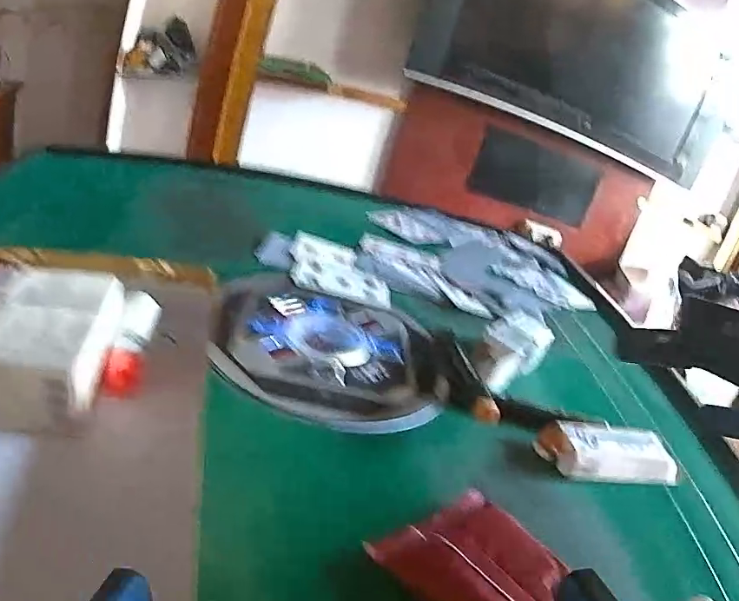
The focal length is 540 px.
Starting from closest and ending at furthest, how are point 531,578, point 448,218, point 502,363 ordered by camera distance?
1. point 531,578
2. point 502,363
3. point 448,218

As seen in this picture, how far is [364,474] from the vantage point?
0.279m

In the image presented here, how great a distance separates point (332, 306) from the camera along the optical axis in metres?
0.438

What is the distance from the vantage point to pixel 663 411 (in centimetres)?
46.9

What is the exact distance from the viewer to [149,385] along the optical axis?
28.7 centimetres

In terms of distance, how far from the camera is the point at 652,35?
151.9 cm

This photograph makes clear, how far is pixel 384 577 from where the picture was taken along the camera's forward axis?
222 mm

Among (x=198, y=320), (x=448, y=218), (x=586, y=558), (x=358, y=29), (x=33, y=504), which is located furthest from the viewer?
(x=358, y=29)

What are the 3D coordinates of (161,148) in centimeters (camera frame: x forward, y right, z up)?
(153.2, -62.9, 49.7)

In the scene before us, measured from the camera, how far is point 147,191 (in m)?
0.579

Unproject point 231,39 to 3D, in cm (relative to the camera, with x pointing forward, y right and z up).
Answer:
(140.6, -38.5, 78.7)

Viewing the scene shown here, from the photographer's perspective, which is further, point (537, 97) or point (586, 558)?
point (537, 97)

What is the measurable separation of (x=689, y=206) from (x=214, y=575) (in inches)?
94.68

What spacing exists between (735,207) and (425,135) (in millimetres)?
1512

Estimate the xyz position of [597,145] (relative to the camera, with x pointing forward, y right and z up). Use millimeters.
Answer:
(1714, 784, 579)

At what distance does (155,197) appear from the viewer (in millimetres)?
567

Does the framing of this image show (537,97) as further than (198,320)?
Yes

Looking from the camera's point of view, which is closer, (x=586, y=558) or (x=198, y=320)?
(x=586, y=558)

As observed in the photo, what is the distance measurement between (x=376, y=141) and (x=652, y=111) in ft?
3.293

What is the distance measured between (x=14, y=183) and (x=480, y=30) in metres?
1.377

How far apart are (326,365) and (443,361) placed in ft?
0.306

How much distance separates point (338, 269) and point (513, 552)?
1.069ft

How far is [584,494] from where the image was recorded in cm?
31.8
